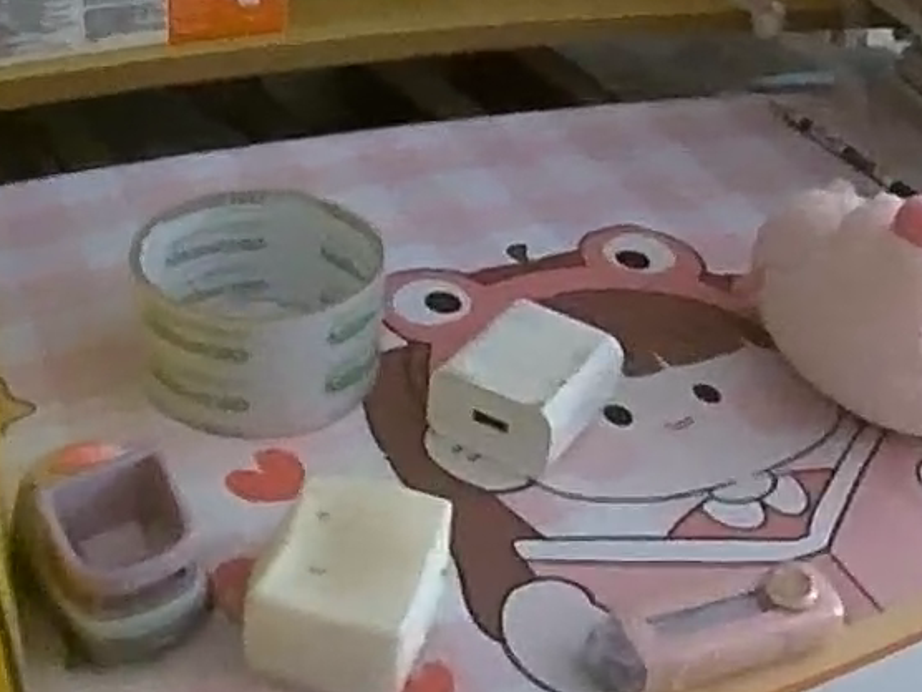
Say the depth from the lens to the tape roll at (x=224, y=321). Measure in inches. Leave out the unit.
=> 14.3
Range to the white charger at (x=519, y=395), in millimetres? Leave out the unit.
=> 363
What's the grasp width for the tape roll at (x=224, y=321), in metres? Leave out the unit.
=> 0.073
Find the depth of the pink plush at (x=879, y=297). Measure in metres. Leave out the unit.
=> 0.358
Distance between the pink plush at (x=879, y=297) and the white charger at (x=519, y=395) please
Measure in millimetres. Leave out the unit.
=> 121
